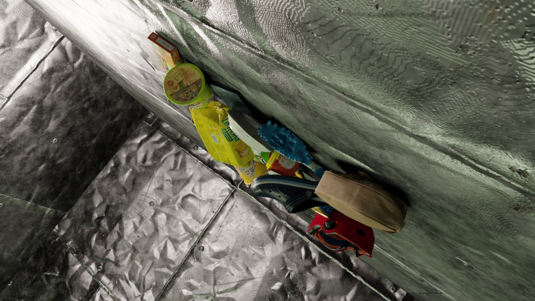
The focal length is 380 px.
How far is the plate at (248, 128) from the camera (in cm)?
102.9
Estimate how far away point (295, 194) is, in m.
0.997
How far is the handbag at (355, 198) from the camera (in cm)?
86.3
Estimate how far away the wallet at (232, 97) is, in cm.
100.4
